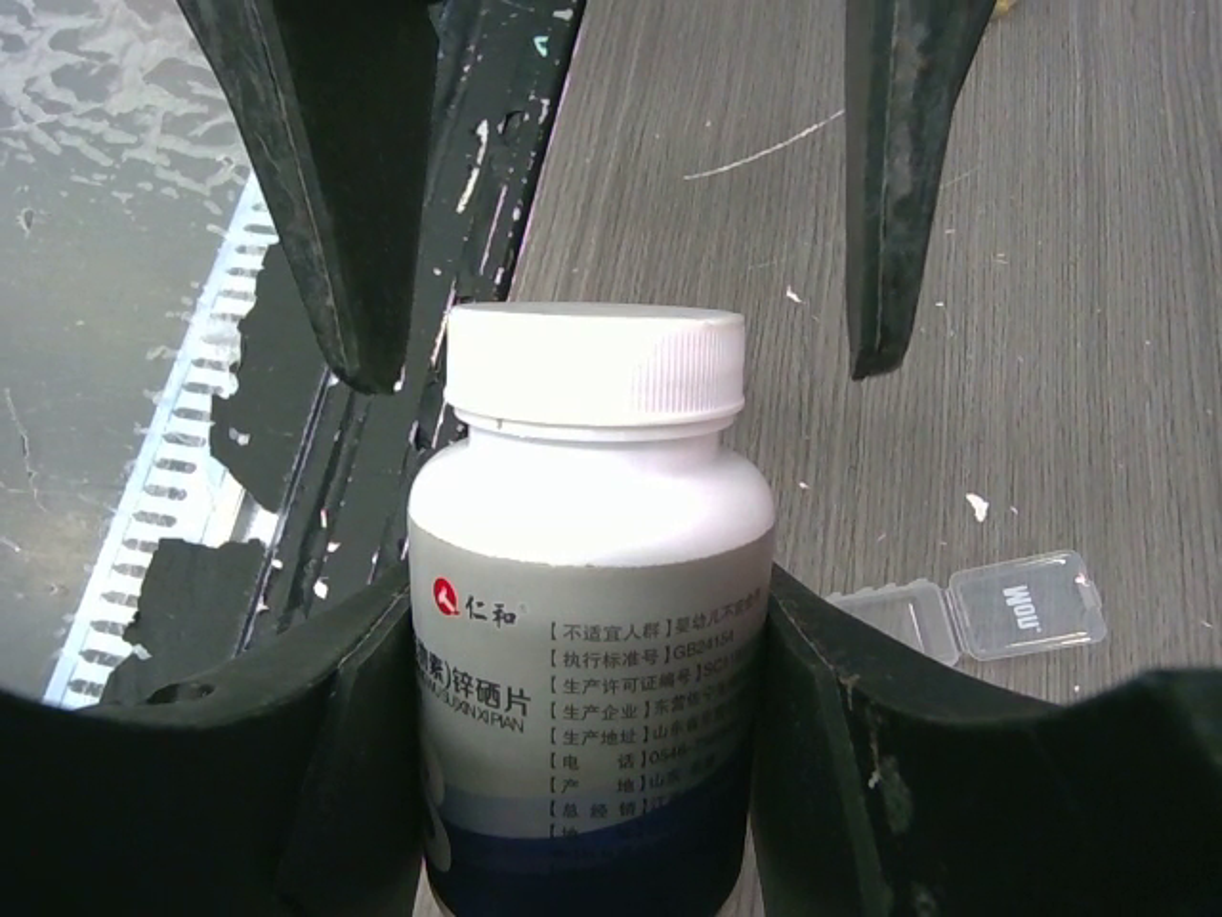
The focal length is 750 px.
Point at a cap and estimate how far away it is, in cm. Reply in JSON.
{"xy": [562, 363], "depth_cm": 8.2}
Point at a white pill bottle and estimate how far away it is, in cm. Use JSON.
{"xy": [592, 533], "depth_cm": 8.2}
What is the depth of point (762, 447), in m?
0.283
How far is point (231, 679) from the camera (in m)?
0.080
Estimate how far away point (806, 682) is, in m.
0.084
